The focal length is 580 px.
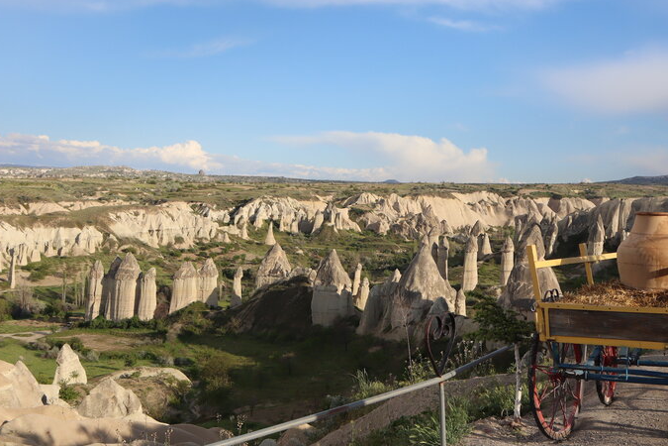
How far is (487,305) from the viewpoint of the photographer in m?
6.90

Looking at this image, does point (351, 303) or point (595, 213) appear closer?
point (351, 303)

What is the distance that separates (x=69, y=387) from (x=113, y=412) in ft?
16.4

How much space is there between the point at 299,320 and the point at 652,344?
29202 millimetres

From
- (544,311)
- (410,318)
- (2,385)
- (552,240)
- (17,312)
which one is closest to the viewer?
(544,311)

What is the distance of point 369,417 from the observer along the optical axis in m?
9.77

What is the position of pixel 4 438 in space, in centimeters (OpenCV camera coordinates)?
(-546, 357, 1049)

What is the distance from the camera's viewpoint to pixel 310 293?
33994 mm

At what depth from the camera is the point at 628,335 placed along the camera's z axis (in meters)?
4.80

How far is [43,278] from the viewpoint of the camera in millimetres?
58442

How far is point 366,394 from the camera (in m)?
11.4

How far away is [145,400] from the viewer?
23809mm

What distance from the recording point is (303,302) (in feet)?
111

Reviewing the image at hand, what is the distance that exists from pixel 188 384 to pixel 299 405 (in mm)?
6380

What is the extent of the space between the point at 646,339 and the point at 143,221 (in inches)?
3042

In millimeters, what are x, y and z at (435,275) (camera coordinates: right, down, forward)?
(5166, 2613, 28932)

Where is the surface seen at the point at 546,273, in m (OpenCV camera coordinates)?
(7.76, 1.83, 20.54)

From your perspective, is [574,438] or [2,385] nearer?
[574,438]

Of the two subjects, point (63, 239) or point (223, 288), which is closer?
point (223, 288)

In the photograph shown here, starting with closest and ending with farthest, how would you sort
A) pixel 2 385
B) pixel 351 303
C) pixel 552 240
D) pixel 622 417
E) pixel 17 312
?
pixel 622 417 < pixel 2 385 < pixel 351 303 < pixel 17 312 < pixel 552 240

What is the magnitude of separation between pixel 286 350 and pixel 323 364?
3.16m

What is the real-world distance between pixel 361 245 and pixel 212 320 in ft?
141

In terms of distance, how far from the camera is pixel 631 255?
5.48 meters
